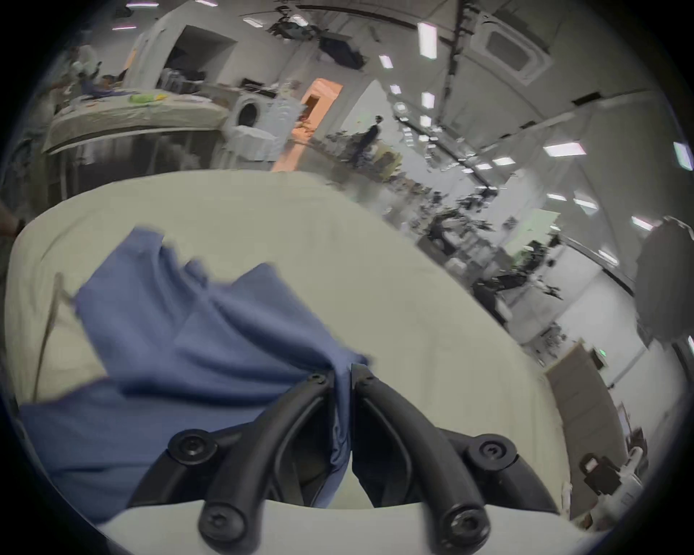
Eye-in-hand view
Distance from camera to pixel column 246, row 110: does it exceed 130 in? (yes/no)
no
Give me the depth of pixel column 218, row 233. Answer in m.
0.294 m
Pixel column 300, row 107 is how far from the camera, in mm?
1829 mm
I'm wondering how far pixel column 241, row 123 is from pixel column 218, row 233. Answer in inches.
92.1 in
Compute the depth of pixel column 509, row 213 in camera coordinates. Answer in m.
4.438 m
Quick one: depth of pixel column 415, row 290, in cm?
55.7 cm
